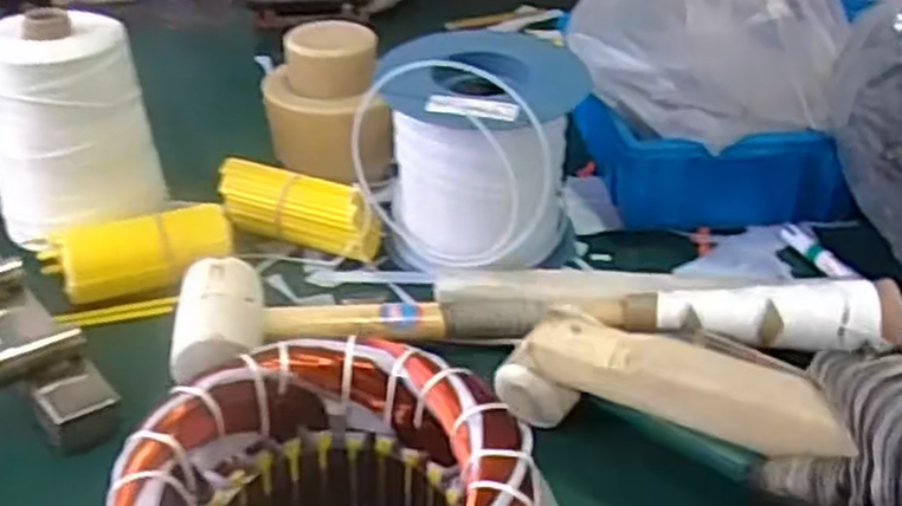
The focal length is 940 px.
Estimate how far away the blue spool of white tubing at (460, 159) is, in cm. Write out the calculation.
Opposite edges: (481, 30), (481, 268)
Physical span ~ 17.4 cm
Apparent span = 268 - 30 = 238 px
Distance = focal length * physical span / apparent span = 940 * 17.4 / 238 = 68.7 cm
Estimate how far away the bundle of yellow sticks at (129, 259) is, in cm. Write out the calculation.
Opposite edges: (55, 270), (233, 236)
Physical span ~ 12.9 cm
Apparent span = sqrt((233 - 55)**2 + (270 - 236)**2) = 181 px
Distance = focal length * physical span / apparent span = 940 * 12.9 / 181 = 67.0 cm
